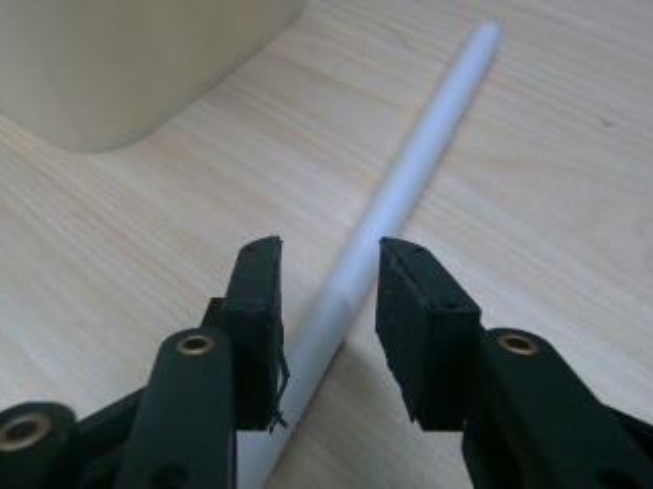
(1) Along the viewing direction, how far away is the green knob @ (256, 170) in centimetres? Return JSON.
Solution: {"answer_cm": null}
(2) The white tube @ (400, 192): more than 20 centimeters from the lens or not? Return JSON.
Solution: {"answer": false}
